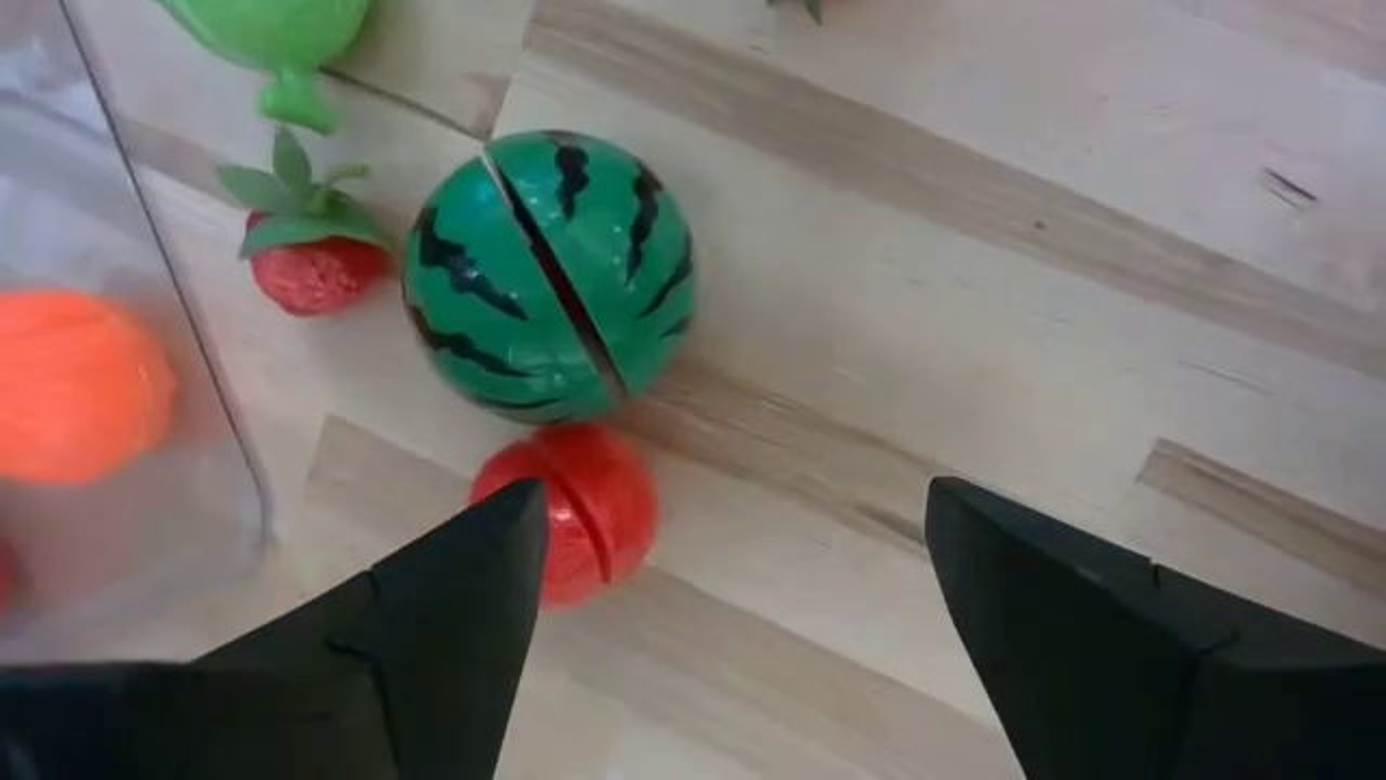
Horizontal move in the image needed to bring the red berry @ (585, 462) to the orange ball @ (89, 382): left.
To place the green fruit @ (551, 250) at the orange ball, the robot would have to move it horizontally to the left in the image.
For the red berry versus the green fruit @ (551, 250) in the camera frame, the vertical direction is down.
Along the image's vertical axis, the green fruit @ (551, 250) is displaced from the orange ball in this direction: up.
